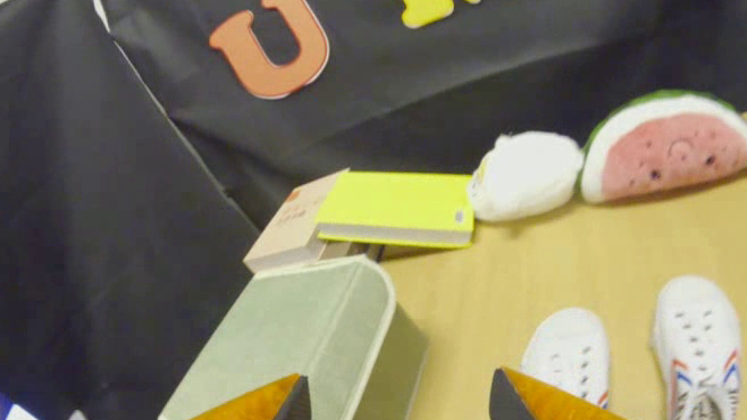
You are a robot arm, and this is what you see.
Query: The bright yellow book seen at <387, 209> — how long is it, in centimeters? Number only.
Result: 23.9
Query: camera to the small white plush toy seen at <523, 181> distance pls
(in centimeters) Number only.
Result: 48.6
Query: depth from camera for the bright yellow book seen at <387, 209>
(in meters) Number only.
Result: 0.564
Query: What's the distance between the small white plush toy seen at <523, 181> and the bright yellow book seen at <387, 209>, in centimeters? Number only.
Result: 21.1
